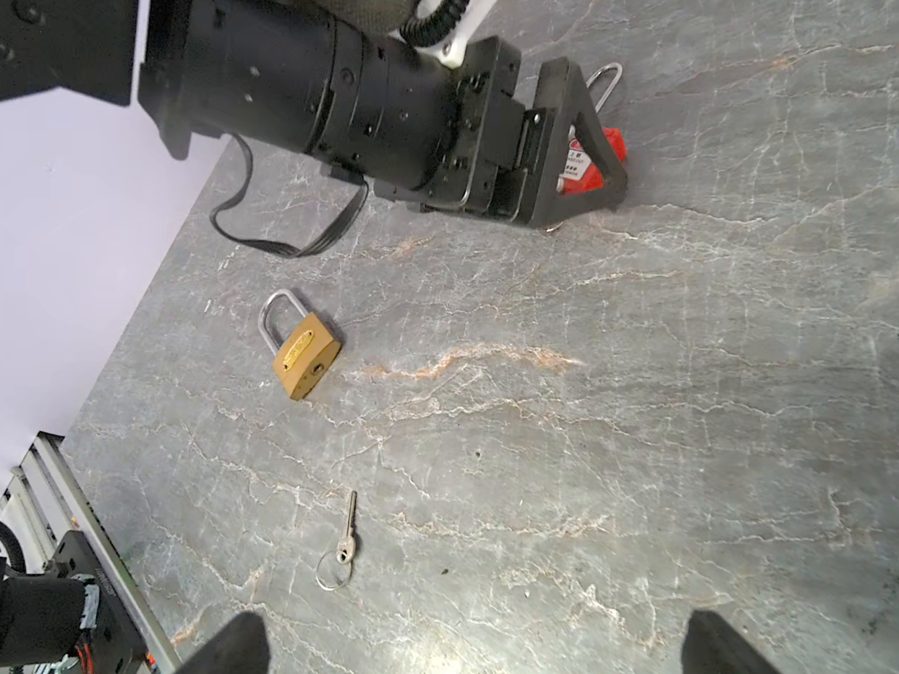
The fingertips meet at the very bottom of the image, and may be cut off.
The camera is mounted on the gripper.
- Which side of the fingers is the brass padlock @ <309, 349> on, and how far over? Measure in inches. Roughly is fine.
= left 5
- Is the small key @ <348, 539> still farther away than 4 inches along the line the tool tip is pointing?
= Yep
- Lateral offset, tool tip to the small key @ <348, 539>? Measure in inches. Roughly is fine.
= left 3
